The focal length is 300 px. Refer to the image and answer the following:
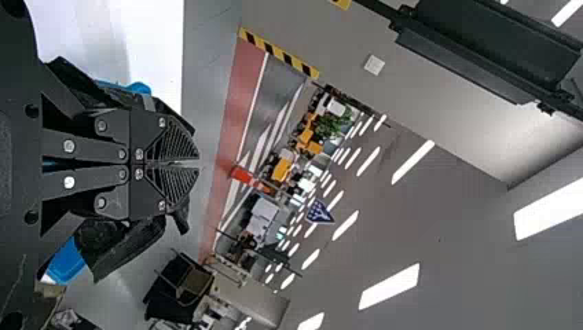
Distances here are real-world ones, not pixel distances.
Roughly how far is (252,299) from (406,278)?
486.0 cm

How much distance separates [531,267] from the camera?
6.278ft

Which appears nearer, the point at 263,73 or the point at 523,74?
the point at 523,74

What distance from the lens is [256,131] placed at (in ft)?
17.54

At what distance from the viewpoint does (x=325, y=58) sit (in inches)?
95.08

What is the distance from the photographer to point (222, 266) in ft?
23.99

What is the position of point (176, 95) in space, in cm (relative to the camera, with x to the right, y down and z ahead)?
(-25.9, -15.4, 66.8)

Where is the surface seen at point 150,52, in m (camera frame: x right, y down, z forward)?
(-0.248, -0.195, 0.519)

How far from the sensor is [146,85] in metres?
0.44

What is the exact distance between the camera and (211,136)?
3461 mm

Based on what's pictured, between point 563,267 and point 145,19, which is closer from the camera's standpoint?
point 145,19

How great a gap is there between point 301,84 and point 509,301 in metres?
5.83

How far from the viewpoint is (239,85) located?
3412 mm

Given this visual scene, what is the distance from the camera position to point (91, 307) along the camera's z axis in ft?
9.32

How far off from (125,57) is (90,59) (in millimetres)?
67

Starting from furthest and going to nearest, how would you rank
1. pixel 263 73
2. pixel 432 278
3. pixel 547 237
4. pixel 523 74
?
pixel 263 73
pixel 432 278
pixel 547 237
pixel 523 74

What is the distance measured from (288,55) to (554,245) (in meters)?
2.31

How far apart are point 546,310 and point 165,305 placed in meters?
4.24

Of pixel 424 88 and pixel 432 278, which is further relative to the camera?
pixel 432 278

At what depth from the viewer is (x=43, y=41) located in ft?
1.12

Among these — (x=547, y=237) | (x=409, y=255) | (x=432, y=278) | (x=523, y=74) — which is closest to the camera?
(x=523, y=74)

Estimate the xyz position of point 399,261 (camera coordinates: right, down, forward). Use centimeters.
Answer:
(124.6, 113.8, 343.5)

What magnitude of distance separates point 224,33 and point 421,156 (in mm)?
3322
